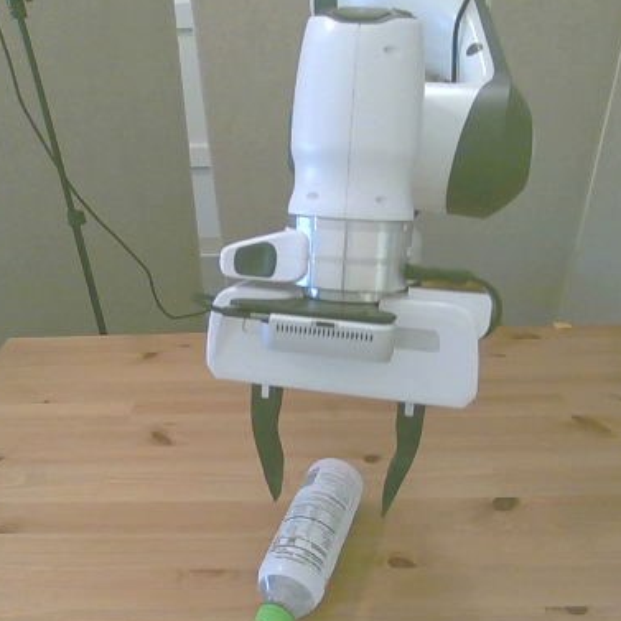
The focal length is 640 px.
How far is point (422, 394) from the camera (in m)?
0.454
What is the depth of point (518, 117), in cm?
45.9
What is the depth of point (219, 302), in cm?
46.5
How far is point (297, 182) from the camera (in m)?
0.430
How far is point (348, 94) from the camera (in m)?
0.388
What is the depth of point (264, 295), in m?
0.453
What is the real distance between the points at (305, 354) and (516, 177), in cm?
20.4
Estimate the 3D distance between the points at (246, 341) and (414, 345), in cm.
12.3
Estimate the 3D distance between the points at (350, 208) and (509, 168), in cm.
14.1
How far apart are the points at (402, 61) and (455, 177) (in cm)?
10.7
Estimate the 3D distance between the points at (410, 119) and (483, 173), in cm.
8.9
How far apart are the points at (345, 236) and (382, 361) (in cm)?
9.5
